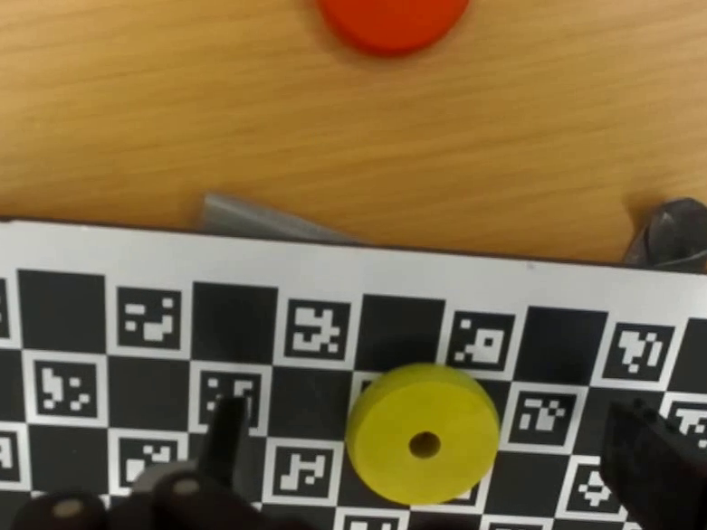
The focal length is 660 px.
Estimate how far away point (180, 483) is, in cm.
11.4
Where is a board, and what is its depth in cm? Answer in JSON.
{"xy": [29, 346], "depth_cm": 15.9}
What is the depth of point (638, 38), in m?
0.162
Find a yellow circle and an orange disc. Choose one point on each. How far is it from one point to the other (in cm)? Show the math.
Yellow circle: pixel (423, 419), depth ≈ 15.8 cm
Orange disc: pixel (386, 28), depth ≈ 15.1 cm
Difference in the image plane ≈ 9.0 cm
Depth difference = 15.8 − 15.1 = 0.7 cm
Distance = √(difference in the image plane² + depth difference²) = √(9.0² + 0.7²) = 9.0 cm
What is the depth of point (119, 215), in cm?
16.9
